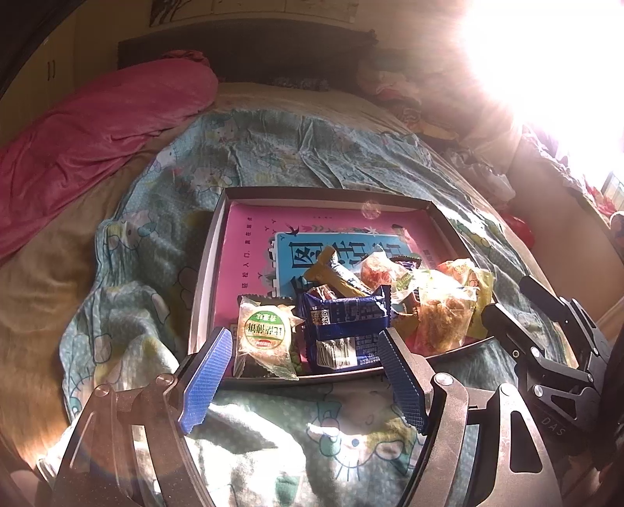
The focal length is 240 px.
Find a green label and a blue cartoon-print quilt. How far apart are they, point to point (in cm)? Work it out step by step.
Green label: pixel (265, 330), depth ≈ 14.7 cm
Blue cartoon-print quilt: pixel (339, 444), depth ≈ 13.8 cm
Difference across the image ≈ 10.0 cm
Depth difference = 14.7 − 13.8 = 0.9 cm
Total distance = √(difference across the image² + depth difference²) = √(10.0² + 0.9²) = 10.0 cm
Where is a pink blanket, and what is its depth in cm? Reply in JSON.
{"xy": [135, 108], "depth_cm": 39.3}
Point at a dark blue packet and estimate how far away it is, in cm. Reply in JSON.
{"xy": [343, 328], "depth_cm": 16.2}
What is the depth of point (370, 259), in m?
0.221
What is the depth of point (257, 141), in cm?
45.0
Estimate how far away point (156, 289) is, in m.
0.201
